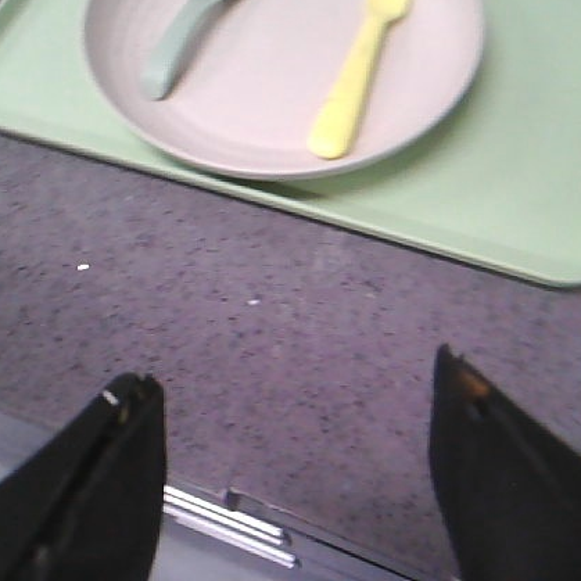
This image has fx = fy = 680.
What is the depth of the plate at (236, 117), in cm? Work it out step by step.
Real size ≈ 21.7 cm
Edge pixels: (85, 47), (481, 47)
Apparent size = 481 - 85 = 396 px
Depth = focal length · real size / apparent size = 680 · 21.7 / 396 = 37.3 cm
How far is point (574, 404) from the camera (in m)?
0.298
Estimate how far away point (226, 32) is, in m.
0.418
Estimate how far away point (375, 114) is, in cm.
38.2
